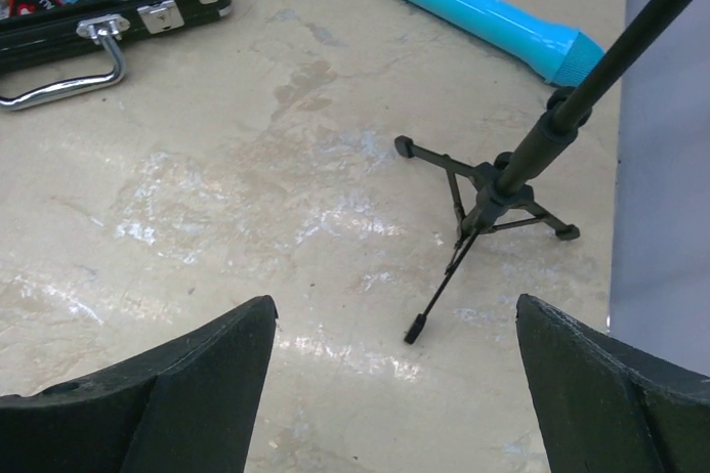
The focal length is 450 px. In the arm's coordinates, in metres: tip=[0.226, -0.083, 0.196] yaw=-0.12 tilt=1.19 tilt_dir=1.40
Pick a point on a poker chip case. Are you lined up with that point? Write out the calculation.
Poker chip case: at (17, 35)
Where the gripper would land if lowered vertically: (361, 382)
Offset right in the picture ≈ -0.258 m
Offset up in the picture ≈ 0.233 m
Picture right, in the arm's axes = (cos(yaw), sin(yaw)) = (cos(-0.12), sin(-0.12)) = (0.993, -0.120)
Picture up, in the arm's axes = (-sin(yaw), cos(yaw)) = (0.120, 0.993)
Move = offset right · picture right + offset up · picture up = -0.258 · (0.993, -0.120) + 0.233 · (0.120, 0.993) = (-0.228, 0.262) m
Target = tip + move = (0.226, -0.083) + (-0.228, 0.262) = (-0.002, 0.179) m
Length of the move = √((-0.228)² + 0.262²) = 0.347 m
Lined up (within 0.02 m)? 0.347 ≥ 0.02, so no
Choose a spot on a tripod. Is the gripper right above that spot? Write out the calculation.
Tripod: at (497, 178)
Where the gripper would land if lowered vertically: (361, 382)
Offset right in the picture ≈ 0.073 m
Offset up in the picture ≈ 0.110 m
Picture right, in the arm's axes = (cos(yaw), sin(yaw)) = (cos(-0.12), sin(-0.12)) = (0.993, -0.120)
Picture up, in the arm's axes = (-sin(yaw), cos(yaw)) = (0.120, 0.993)
Move = offset right · picture right + offset up · picture up = 0.073 · (0.993, -0.120) + 0.110 · (0.120, 0.993) = (0.086, 0.100) m
Target = tip + move = (0.226, -0.083) + (0.086, 0.100) = (0.312, 0.017) m
Length of the move = √(0.086² + 0.100²) = 0.132 m
Lined up (within 0.02 m)? 0.132 ≥ 0.02, so no
